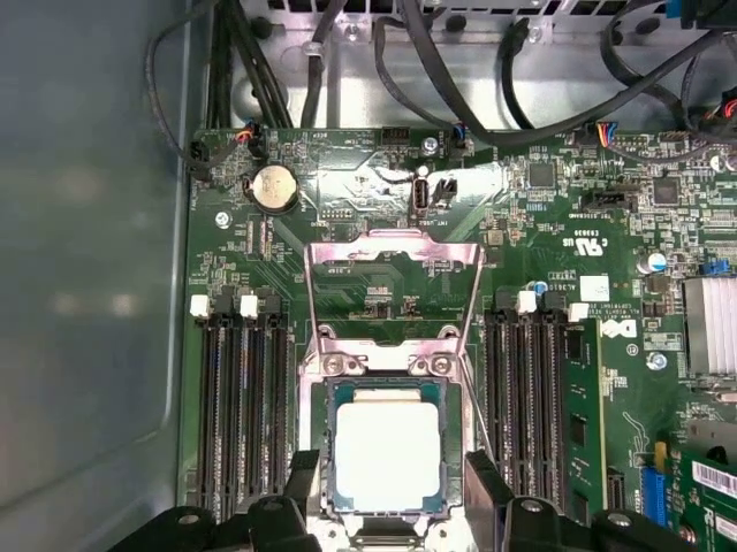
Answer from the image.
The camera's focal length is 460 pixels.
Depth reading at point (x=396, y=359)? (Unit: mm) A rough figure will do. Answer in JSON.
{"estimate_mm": 196}
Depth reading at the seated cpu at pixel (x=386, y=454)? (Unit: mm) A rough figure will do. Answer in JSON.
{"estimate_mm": 190}
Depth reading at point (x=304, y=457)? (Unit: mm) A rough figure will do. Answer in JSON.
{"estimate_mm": 138}
